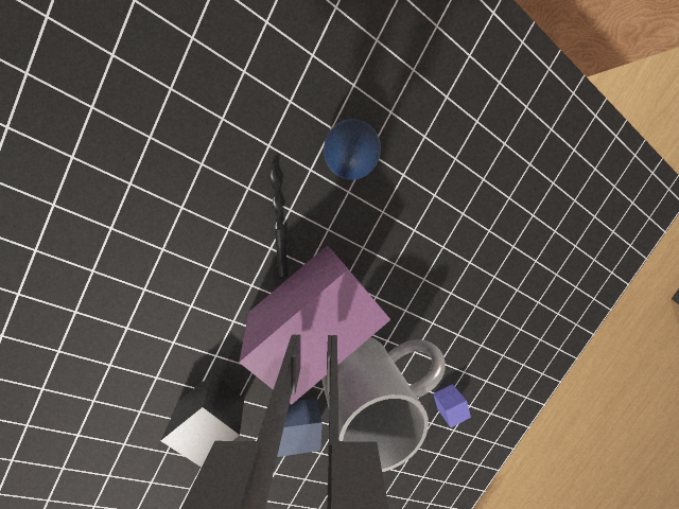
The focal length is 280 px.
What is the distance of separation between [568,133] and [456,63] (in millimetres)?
128

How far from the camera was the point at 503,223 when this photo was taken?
0.264 metres

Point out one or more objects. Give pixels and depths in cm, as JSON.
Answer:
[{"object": "block", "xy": [312, 316], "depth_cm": 17.1}, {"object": "mug", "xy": [379, 383], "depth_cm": 19.9}, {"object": "ball", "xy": [351, 148], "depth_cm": 17.8}, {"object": "cube", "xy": [205, 419], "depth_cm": 20.5}]

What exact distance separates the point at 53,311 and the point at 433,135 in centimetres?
31.1

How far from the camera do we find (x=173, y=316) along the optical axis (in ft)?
0.718

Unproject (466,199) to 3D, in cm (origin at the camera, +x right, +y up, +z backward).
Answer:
(11.2, 4.8, -24.9)

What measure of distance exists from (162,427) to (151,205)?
0.618 ft

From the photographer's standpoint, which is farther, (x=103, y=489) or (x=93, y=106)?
(x=103, y=489)

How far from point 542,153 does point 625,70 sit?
4.042ft

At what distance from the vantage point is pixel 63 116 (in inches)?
6.84

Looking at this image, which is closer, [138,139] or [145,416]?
[138,139]

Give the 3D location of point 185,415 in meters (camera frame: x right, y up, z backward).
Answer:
(-0.115, -0.119, -0.209)

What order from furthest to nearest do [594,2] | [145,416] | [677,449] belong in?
[677,449]
[594,2]
[145,416]

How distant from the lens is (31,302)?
19.5 cm

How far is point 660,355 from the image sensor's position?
1449 millimetres

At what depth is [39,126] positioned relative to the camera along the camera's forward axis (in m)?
0.172

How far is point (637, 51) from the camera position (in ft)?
1.418

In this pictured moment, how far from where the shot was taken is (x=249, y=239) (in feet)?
0.711
